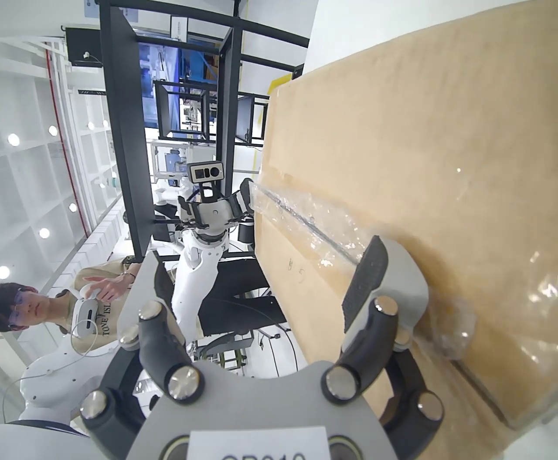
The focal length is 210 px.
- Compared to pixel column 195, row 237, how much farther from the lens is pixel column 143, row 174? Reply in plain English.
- The front-to-back separation from pixel column 195, row 237 back to pixel column 143, row 174 is 34.7 cm.
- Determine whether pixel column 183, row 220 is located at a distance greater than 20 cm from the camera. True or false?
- true
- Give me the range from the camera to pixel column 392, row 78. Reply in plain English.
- Measured from the camera, pixel column 392, row 78 is 8.8 cm away.
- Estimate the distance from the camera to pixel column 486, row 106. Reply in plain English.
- The camera depth at pixel column 486, row 106 is 6.4 cm.
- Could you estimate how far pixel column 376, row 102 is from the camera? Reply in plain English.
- Seen from the camera, pixel column 376, row 102 lies at a depth of 9.8 cm.
